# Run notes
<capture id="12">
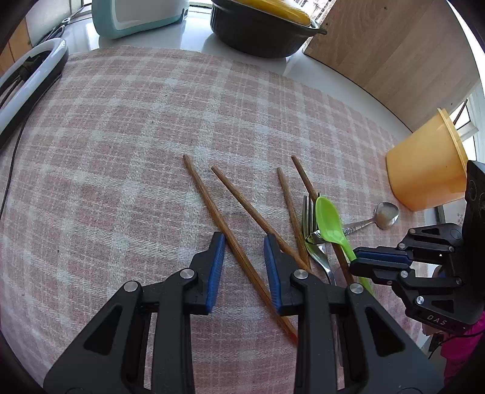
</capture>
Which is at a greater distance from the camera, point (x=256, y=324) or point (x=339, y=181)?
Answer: Point (x=339, y=181)
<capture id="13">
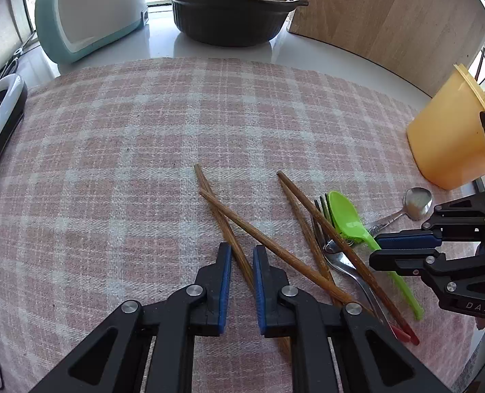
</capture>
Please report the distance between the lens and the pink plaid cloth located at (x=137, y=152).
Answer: About 13.8 cm
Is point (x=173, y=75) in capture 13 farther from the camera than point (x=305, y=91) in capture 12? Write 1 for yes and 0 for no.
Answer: 0
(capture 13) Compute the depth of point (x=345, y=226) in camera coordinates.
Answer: About 13.3 cm
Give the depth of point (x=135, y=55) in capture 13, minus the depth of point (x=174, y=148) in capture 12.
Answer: 4.8 cm
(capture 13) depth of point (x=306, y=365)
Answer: About 4.3 cm
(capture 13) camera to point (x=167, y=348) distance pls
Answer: About 4.8 cm
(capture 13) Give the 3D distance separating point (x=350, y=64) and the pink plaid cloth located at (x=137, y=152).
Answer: About 34.8 cm
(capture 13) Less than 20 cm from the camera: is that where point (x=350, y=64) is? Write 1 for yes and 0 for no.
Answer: 0
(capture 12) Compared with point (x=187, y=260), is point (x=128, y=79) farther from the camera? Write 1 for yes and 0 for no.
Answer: 1
